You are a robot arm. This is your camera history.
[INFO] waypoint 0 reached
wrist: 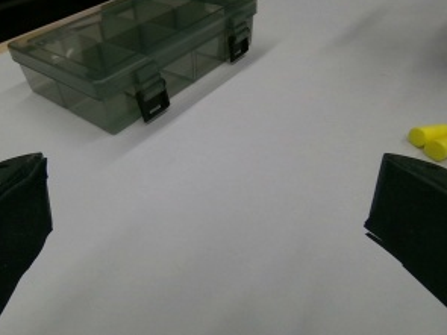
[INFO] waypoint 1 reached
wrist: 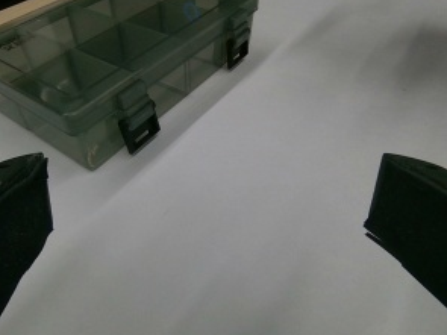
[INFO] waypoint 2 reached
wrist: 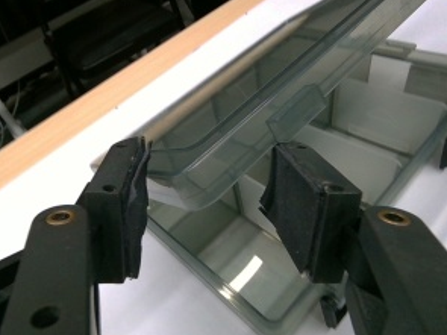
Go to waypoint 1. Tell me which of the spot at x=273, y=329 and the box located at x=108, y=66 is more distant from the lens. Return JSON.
{"answer": "box located at x=108, y=66"}
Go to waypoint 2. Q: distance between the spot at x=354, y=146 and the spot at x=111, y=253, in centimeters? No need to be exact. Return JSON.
{"answer_cm": 14}
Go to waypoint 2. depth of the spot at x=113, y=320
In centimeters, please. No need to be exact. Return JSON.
{"answer_cm": 17}
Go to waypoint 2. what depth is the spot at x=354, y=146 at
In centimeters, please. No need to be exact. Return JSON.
{"answer_cm": 18}
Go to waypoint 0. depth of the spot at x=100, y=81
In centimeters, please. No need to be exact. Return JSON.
{"answer_cm": 21}
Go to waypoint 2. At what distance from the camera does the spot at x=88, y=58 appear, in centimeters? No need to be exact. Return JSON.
{"answer_cm": 97}
